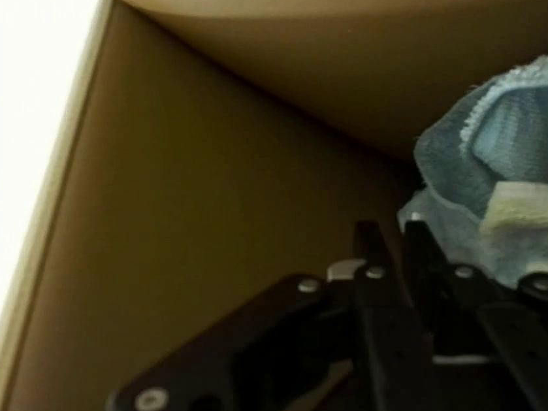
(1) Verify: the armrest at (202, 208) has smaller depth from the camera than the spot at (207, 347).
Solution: nope
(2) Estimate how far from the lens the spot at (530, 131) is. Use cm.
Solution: 17.4 cm
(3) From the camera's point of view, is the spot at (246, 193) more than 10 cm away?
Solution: yep
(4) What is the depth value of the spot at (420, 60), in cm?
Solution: 22.9 cm
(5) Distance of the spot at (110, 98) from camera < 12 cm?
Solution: nope
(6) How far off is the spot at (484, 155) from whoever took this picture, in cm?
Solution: 18.2 cm
